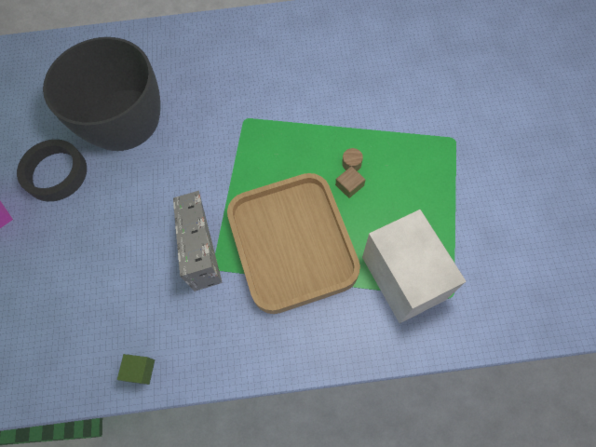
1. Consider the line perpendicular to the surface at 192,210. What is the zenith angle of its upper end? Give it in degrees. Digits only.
27
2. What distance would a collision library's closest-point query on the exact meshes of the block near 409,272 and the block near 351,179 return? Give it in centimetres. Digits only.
9.2
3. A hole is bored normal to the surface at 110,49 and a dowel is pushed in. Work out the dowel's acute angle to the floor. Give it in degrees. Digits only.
3
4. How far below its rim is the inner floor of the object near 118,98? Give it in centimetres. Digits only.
10.2
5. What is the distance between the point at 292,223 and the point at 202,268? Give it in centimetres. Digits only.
16.1
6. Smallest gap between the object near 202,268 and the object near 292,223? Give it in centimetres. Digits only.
3.4
